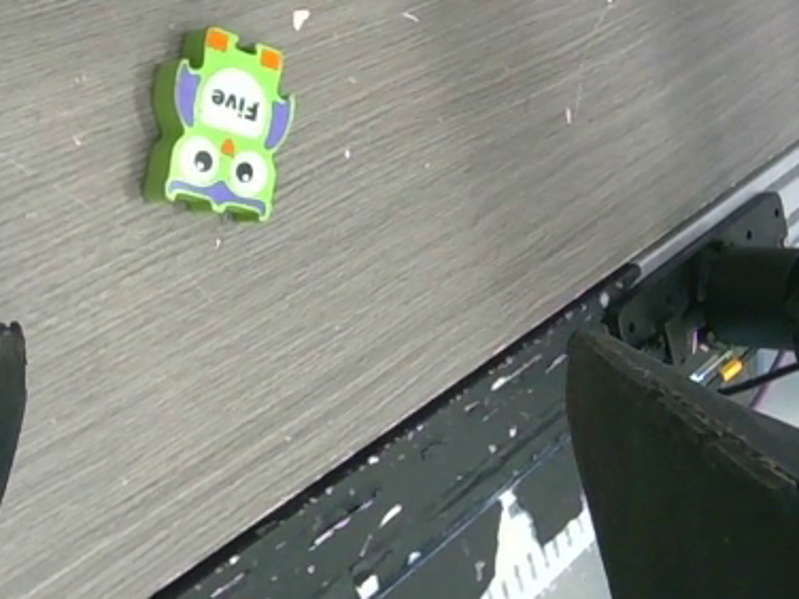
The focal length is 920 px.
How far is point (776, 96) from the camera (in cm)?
64.9
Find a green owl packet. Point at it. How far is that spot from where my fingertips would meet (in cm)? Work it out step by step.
Where the fingertips would meet: at (292, 337), depth ≈ 14.9 cm
Green owl packet: at (224, 109), depth ≈ 35.5 cm
Forward = object depth − fingertip depth = 35.5 − 14.9 = 20.6 cm
Right of the fingertips ≈ -3.0 cm
Down from the fingertips ≈ -6.3 cm
Total distance = √(forward² + right² + down²) = √(20.6² + (-3.0)² + (-6.3)²) = 21.7 cm
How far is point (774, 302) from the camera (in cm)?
52.1
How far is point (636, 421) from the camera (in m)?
0.116
